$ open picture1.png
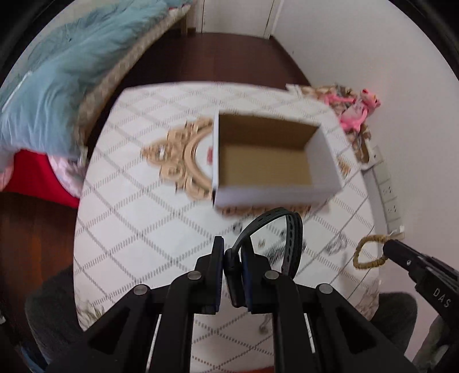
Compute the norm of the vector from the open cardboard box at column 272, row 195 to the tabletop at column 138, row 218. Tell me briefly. roughly 19.5 cm
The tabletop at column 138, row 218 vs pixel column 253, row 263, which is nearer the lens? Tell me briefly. That would be pixel column 253, row 263.
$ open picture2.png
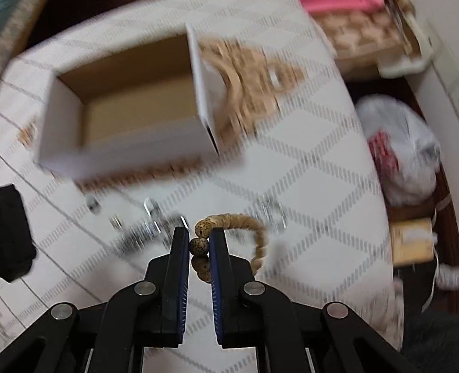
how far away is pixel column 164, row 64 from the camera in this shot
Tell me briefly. Its depth is about 28.9 cm.
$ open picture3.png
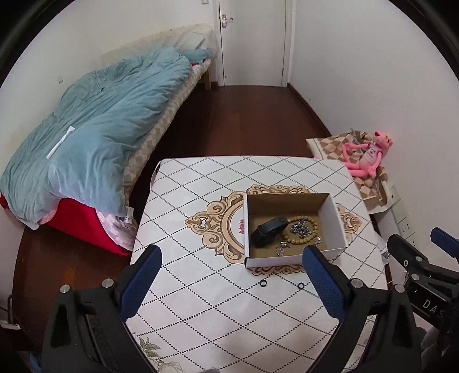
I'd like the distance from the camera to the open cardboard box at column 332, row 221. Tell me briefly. 30.5 cm or so.
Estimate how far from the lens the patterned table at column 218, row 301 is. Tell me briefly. Around 27.5 cm.
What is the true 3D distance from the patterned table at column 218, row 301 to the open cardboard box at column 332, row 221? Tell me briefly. I'd say 26.7 cm.
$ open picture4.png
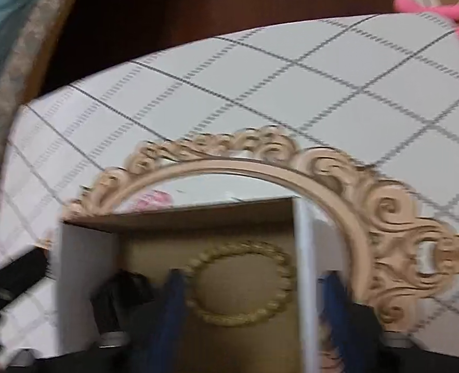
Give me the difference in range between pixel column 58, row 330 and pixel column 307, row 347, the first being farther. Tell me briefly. About 5.5 cm.
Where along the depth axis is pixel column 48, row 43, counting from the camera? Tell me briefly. About 59.1 cm from the camera.
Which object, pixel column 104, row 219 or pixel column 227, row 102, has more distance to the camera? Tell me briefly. Pixel column 227, row 102 is farther.
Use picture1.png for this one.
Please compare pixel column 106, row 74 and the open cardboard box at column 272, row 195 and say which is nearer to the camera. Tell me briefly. The open cardboard box at column 272, row 195 is closer to the camera.
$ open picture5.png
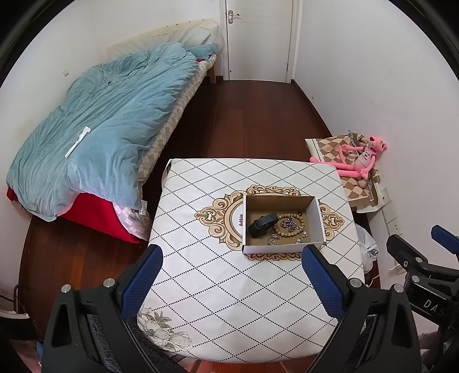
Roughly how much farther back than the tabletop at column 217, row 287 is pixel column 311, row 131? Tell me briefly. Roughly 105.2 cm.
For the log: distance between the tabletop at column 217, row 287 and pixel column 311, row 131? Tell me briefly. Just about 151.8 cm.
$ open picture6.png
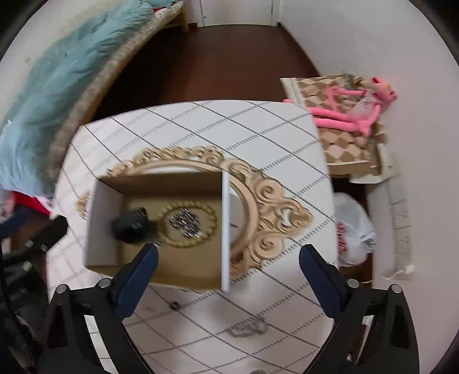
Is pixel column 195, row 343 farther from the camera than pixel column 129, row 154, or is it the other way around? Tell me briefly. Pixel column 129, row 154 is the more distant one.
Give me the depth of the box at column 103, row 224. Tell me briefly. I'd say 20.3 cm.
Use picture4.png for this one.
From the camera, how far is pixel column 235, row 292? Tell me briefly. 22.9 cm, roughly.
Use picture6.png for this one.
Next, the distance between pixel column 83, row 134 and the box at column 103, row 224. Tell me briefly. My estimate is 29.6 cm.
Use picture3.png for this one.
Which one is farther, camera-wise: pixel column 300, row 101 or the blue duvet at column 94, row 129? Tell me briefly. Pixel column 300, row 101.
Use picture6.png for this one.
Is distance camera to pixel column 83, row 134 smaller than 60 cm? Yes
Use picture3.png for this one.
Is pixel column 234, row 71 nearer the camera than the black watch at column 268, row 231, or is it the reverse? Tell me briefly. The black watch at column 268, row 231.
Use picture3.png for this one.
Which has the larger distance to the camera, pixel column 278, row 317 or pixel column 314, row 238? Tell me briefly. Pixel column 314, row 238, I'd say.
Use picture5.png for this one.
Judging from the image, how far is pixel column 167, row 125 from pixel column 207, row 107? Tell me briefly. Looks like 107.5 cm.
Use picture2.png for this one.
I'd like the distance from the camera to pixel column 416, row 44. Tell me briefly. It's roughly 51.1 cm from the lens.
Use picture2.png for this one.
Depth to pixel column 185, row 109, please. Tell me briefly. 29.2 cm.
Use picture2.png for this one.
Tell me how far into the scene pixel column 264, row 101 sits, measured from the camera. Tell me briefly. Estimated at 28.7 cm.
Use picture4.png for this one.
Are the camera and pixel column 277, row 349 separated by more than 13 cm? Yes
